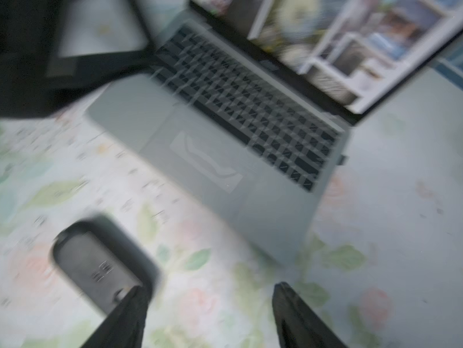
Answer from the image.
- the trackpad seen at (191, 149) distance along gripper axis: 185 millimeters
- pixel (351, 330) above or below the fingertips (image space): Below
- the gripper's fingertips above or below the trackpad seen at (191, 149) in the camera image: Below
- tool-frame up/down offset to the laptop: Up by 25 millimeters
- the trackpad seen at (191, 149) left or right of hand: Left
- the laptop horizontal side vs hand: Right
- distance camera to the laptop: 271 millimeters
